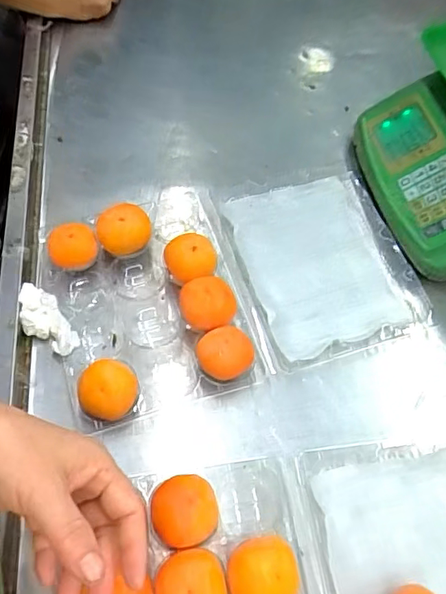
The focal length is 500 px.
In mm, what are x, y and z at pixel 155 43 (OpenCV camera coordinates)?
(-94, -352, 685)

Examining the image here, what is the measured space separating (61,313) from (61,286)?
0.107 ft

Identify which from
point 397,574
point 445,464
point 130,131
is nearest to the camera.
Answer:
point 397,574

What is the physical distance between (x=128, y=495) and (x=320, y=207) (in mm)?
385

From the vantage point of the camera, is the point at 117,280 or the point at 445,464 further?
the point at 117,280

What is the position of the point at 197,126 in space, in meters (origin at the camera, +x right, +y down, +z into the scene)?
(-0.032, -0.213, 0.621)

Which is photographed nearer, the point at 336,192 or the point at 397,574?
the point at 397,574

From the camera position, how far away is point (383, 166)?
0.557 meters

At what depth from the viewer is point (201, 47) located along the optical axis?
704 millimetres

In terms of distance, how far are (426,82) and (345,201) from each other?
0.172m

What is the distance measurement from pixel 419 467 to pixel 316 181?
1.054 feet

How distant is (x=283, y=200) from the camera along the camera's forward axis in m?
0.562

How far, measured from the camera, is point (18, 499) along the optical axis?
25.4 centimetres

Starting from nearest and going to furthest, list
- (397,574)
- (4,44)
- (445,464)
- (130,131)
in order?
(397,574) → (445,464) → (130,131) → (4,44)

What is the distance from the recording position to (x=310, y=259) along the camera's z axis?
529 millimetres

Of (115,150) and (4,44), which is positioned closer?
(115,150)

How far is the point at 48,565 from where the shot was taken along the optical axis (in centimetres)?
30.3

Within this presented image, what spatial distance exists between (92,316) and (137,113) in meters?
0.294

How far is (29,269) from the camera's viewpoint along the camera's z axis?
503 mm

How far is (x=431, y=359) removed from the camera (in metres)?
0.481

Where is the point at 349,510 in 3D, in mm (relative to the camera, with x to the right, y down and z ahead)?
(103, 173, 406)

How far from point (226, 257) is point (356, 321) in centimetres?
15.0

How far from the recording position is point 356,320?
493mm
